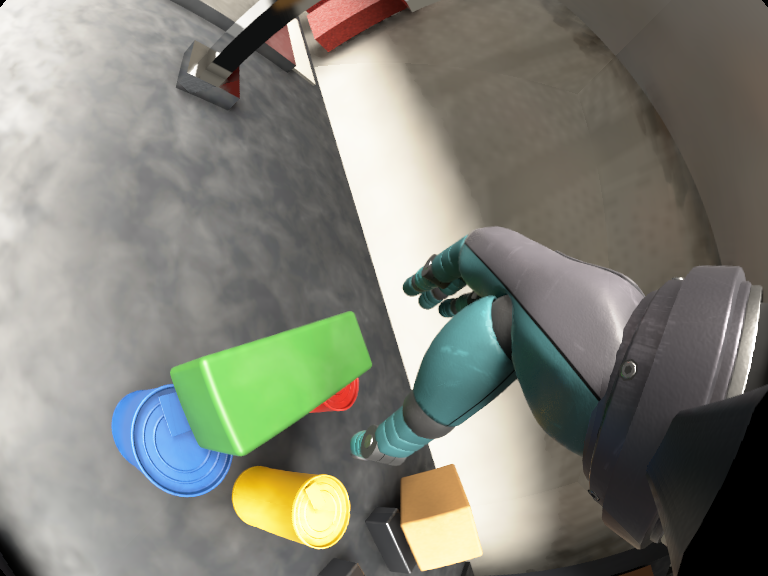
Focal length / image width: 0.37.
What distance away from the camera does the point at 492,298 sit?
0.278ft

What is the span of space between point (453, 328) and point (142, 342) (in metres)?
0.244

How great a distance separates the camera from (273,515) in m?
0.163

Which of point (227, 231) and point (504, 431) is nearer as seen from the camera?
point (227, 231)

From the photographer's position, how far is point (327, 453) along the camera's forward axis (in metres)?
0.321

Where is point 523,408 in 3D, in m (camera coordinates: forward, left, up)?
(0.560, -0.318, -0.275)

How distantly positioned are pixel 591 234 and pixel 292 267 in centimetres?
58.9

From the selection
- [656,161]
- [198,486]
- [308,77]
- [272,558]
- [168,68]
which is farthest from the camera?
[308,77]

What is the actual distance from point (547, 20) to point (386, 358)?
102.7 centimetres

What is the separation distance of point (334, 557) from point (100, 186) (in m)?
0.485

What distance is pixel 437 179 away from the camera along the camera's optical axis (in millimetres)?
641

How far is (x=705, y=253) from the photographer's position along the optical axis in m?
0.354

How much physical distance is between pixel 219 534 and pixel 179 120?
1.506 ft

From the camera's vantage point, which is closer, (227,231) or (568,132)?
(227,231)

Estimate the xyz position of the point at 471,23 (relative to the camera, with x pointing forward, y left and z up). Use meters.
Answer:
(0.569, -0.262, 0.792)

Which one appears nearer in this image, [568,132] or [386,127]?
[568,132]

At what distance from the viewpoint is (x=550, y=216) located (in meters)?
0.534

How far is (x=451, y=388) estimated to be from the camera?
8.3 centimetres

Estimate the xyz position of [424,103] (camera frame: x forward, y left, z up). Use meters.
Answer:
(0.647, -0.107, 0.489)

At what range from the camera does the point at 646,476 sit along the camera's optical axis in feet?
0.074

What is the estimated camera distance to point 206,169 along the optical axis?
28.8cm

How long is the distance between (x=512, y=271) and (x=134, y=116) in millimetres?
390

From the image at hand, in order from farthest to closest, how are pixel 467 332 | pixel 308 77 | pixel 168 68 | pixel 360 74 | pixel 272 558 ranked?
pixel 360 74, pixel 308 77, pixel 168 68, pixel 272 558, pixel 467 332
